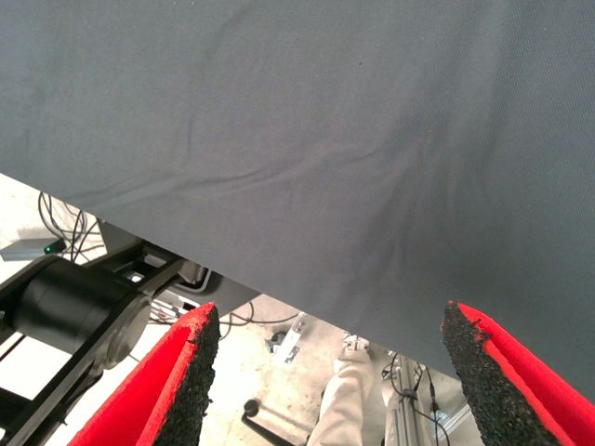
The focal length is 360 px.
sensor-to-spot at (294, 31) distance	8.1 inches
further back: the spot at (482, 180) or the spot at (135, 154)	the spot at (135, 154)
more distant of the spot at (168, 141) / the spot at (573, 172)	the spot at (168, 141)
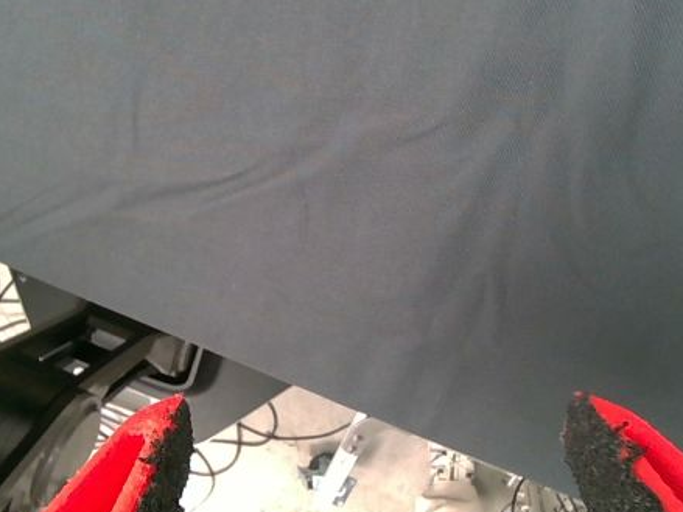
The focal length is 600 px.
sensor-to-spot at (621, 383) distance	9.4 inches
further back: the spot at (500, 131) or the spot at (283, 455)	the spot at (283, 455)
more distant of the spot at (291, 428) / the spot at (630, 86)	the spot at (291, 428)
